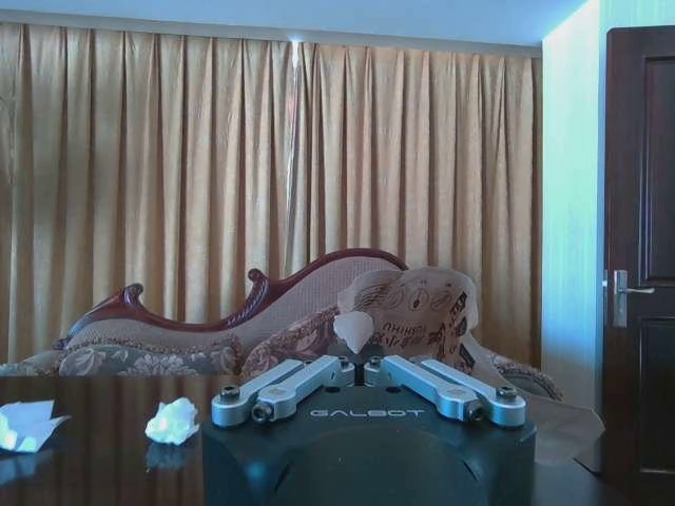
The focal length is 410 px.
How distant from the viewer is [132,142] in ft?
7.946

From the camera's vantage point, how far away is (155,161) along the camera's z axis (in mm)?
2437

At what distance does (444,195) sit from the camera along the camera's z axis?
2.623 metres

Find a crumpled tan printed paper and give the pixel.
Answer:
[413, 304]

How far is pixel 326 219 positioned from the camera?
2.560 m

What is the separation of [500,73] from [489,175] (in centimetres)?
67.7

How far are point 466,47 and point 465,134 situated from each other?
0.527 m

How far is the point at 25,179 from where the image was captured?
2.352 meters

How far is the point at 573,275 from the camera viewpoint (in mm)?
1981

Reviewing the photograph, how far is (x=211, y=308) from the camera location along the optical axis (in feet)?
8.062

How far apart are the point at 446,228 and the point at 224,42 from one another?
1.779 meters

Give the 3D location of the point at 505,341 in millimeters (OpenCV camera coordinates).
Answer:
(1116, 554, 2653)

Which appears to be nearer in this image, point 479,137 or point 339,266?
point 339,266

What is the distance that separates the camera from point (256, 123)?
2489 mm

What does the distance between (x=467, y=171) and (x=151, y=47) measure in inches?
81.83

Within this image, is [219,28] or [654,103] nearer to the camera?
[654,103]

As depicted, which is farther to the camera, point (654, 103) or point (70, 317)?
point (70, 317)

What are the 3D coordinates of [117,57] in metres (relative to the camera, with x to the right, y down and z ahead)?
(-1.268, -1.168, 2.407)
